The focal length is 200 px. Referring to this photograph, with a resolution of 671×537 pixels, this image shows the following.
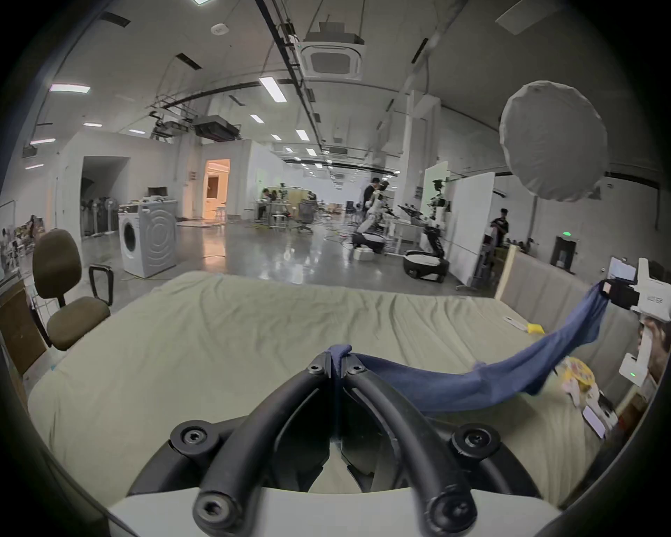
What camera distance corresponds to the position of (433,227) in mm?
2571

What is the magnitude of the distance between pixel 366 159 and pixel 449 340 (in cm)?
769.3

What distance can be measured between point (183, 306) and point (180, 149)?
7755 mm

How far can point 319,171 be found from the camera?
21.609 feet

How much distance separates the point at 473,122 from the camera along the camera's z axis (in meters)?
4.753

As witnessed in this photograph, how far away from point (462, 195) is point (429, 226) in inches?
44.92

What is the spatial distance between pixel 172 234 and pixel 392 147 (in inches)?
280.63

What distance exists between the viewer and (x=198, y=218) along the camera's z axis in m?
5.948

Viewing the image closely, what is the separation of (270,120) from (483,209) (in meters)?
7.340

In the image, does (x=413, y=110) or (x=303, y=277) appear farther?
(x=413, y=110)

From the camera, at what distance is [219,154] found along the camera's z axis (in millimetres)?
5618

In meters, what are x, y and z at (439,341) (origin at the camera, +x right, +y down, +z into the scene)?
(0.374, 0.260, 0.629)

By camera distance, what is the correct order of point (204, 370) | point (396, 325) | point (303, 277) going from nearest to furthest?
point (204, 370)
point (396, 325)
point (303, 277)

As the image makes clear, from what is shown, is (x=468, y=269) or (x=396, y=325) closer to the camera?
(x=396, y=325)

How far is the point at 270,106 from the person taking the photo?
530.3cm

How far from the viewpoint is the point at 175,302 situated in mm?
623

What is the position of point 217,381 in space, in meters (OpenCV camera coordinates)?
(-0.273, 0.261, 0.360)

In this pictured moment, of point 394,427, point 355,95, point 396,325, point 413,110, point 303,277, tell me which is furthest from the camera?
point 355,95

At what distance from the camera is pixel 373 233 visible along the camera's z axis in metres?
4.147

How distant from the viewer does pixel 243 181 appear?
5.976 m

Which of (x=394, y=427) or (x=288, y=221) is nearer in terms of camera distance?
(x=394, y=427)

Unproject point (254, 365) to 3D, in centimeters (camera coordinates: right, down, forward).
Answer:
(-20.6, 24.4, 43.9)

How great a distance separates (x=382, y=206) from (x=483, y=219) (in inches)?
78.11
